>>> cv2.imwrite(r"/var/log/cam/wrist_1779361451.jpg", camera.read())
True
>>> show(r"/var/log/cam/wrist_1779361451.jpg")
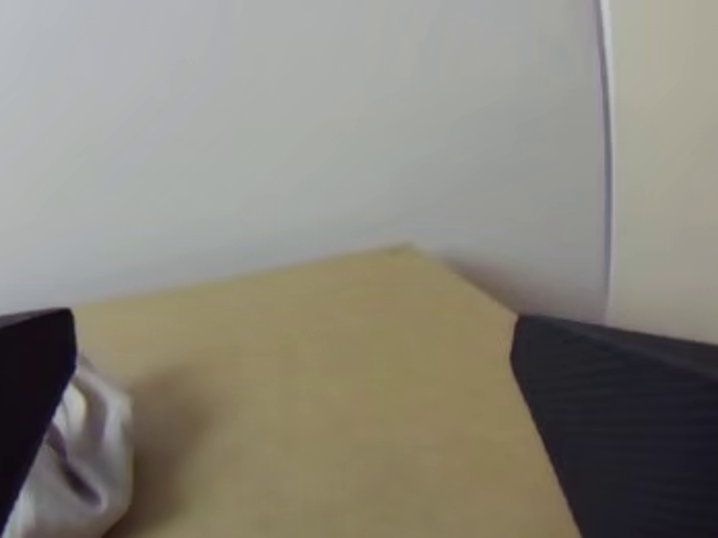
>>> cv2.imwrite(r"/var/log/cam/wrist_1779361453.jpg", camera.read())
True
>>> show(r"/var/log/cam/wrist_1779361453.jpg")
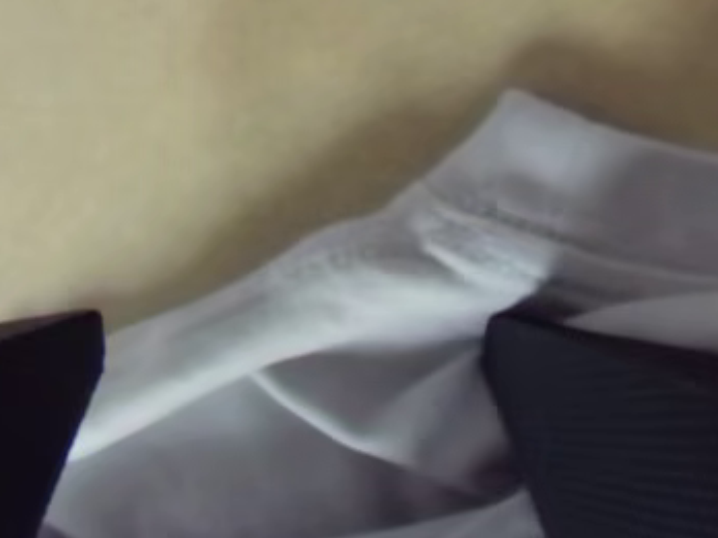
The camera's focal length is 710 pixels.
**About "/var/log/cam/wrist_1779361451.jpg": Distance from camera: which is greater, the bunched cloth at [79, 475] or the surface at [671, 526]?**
the bunched cloth at [79, 475]

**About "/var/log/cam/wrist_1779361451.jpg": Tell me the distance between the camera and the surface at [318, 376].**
41.3 centimetres

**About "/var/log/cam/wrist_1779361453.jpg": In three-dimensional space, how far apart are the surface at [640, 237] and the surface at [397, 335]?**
4.1 centimetres

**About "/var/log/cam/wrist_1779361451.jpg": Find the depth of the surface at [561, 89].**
69.0 centimetres

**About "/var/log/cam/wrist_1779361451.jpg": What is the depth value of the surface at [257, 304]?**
51.8 centimetres

